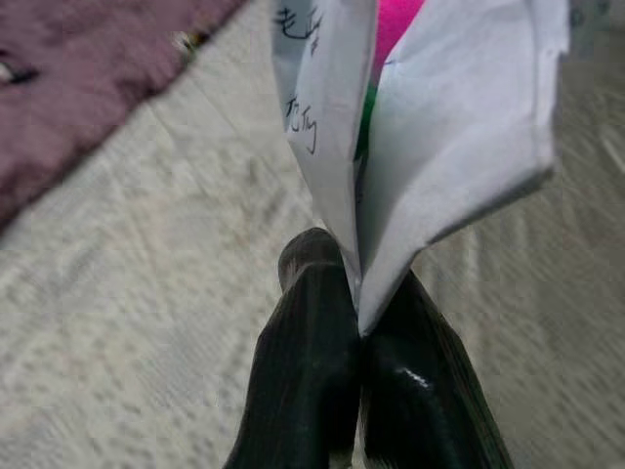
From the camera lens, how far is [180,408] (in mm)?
342

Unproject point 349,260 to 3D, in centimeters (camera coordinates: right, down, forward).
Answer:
(0.6, 0.5, 6.6)

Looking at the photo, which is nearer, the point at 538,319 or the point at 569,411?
the point at 569,411

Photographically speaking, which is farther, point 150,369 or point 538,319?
point 538,319

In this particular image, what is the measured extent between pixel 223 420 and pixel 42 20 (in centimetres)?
86.2

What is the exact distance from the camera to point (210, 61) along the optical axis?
0.77 meters

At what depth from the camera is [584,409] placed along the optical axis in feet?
1.22

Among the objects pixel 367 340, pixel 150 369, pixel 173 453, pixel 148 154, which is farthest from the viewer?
pixel 148 154

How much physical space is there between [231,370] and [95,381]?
0.392ft

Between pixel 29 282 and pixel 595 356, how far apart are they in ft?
1.94

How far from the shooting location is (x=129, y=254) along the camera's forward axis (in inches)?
17.69

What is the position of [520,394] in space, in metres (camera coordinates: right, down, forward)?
(0.196, 0.152, 0.376)

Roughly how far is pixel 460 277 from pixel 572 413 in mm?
163

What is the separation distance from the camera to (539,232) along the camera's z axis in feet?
1.73

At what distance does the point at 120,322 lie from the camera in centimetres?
39.2

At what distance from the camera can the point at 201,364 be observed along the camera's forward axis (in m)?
0.37

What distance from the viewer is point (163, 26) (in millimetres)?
799
